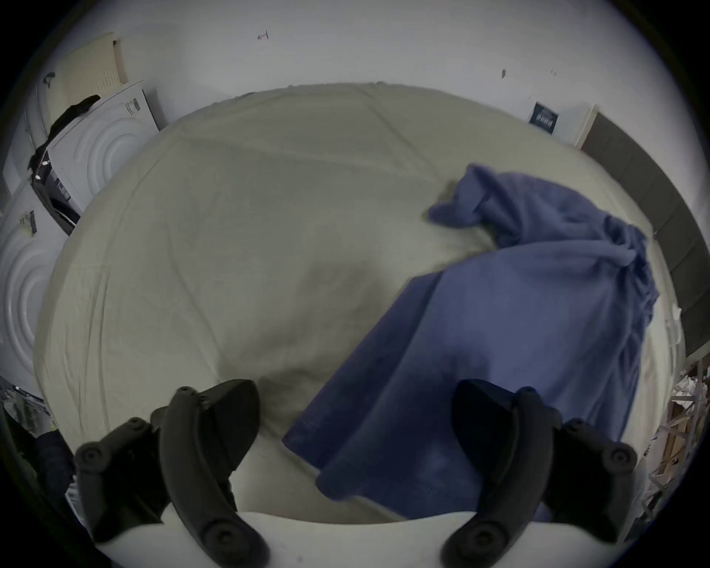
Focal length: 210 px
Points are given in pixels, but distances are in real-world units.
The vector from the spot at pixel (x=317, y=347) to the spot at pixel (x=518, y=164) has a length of 35.2 centimeters.
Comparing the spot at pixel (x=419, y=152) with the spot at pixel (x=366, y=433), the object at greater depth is the spot at pixel (x=419, y=152).
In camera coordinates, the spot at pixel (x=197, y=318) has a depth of 10.8 centimeters.
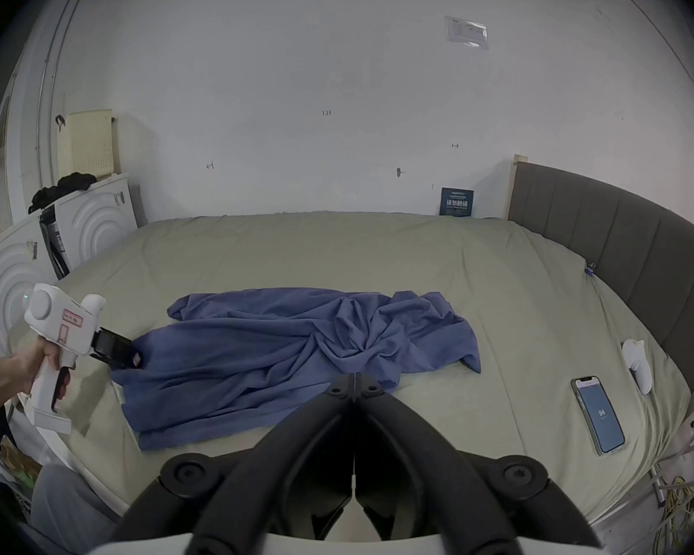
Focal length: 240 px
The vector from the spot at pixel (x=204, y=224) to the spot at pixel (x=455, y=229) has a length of 104.7 centimeters.
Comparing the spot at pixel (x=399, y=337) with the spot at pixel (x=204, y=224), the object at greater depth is the spot at pixel (x=204, y=224).
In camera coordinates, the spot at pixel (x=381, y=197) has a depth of 110.9 centimeters.
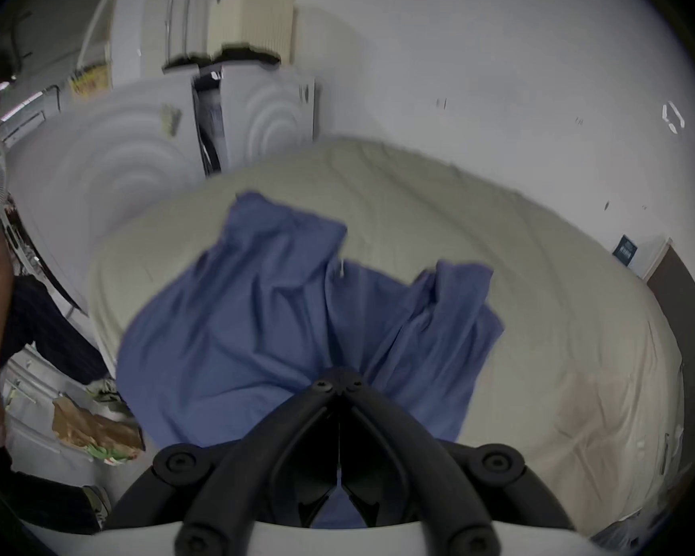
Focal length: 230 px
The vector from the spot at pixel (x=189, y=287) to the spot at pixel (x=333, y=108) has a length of 115.4 centimeters.
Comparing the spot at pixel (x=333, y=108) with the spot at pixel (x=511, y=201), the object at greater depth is the spot at pixel (x=333, y=108).
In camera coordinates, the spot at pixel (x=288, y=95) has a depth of 71.8 centimeters.
